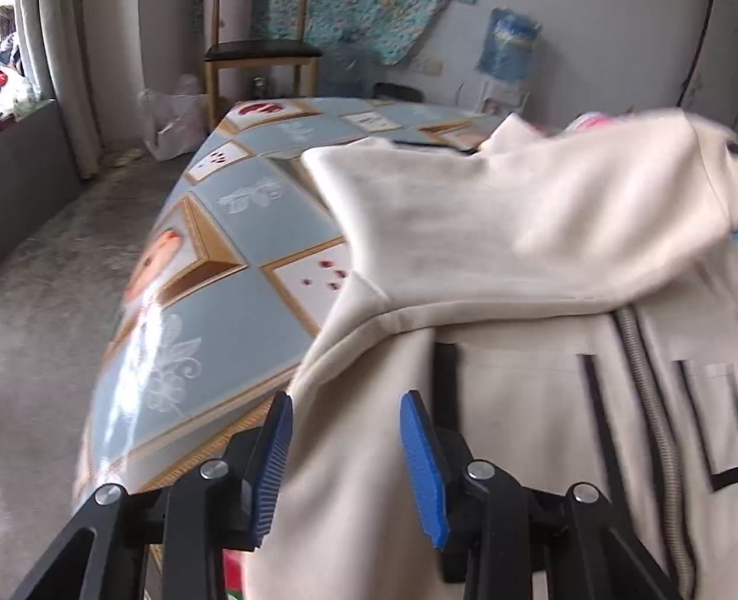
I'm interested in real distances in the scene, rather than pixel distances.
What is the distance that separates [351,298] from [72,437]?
71.0 centimetres

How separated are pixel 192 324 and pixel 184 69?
1.67 m

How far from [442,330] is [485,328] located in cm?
2.9

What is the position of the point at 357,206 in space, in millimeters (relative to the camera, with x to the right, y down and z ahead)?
(-8, -64, 241)

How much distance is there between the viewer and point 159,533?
5.7 cm

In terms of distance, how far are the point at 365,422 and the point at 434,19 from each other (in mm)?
1955

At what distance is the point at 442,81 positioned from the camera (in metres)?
1.65

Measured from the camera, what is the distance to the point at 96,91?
100.4 cm

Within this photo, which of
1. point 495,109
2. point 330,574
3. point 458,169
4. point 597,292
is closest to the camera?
point 330,574

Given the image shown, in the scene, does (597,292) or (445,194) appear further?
(445,194)

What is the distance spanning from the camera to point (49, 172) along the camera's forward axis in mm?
795

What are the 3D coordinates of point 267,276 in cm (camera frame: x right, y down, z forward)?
(-6.2, -1.5, 21.6)

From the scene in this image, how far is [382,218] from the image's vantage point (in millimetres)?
240

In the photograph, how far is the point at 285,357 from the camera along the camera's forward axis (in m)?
0.18

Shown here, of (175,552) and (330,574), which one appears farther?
(330,574)

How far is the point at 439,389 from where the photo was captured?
6.90 inches

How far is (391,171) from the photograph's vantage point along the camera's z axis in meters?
0.28

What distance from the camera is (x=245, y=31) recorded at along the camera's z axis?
125.7 centimetres

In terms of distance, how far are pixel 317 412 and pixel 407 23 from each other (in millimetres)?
1916

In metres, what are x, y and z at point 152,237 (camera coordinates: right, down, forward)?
(-0.182, -0.055, 0.262)

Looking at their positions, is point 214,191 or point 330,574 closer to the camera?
point 330,574

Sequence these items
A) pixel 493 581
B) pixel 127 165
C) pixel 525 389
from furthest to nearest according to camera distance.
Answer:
pixel 127 165 > pixel 525 389 > pixel 493 581

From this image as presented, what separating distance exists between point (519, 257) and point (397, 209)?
99 millimetres
